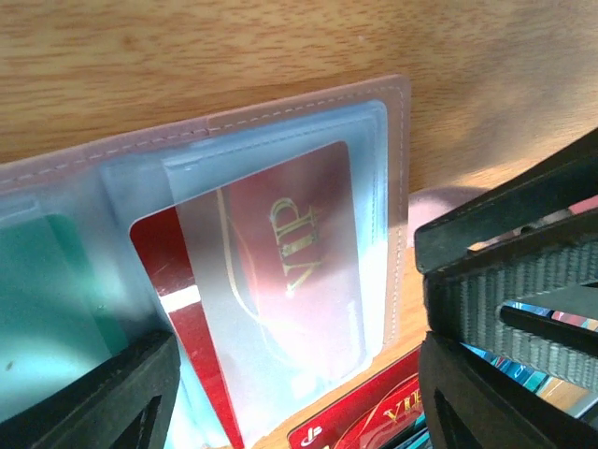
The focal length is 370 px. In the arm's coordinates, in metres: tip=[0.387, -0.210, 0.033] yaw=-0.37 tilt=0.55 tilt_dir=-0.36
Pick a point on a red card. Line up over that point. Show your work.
Red card: at (383, 406)
Spot straight below the gripper: (278, 327)
Offset right in the image ≈ 0.061 m
Offset up in the image ≈ -0.083 m
Image right, in the arm's axes = (cos(yaw), sin(yaw)) = (cos(-0.37), sin(-0.37)) = (0.932, -0.362)
Image up, in the arm's axes = (-sin(yaw), cos(yaw)) = (0.362, 0.932)
Move = offset right · image right + offset up · image up = 0.061 · (0.932, -0.362) + (-0.083) · (0.362, 0.932) = (0.027, -0.099) m
Target = tip + move = (0.387, -0.210) + (0.027, -0.099) = (0.414, -0.309) m
Length of the move = √(0.027² + (-0.099)²) = 0.103 m
Lined up before moving (within 0.02 m)? 0.103 ≥ 0.02, so no
